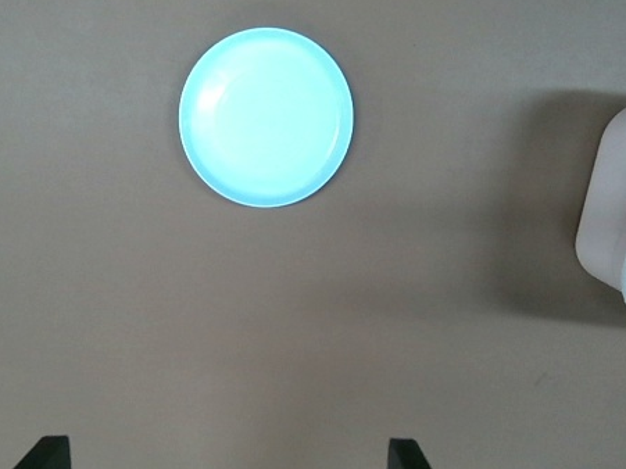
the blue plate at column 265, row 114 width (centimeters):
18.5
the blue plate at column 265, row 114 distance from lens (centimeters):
58.1
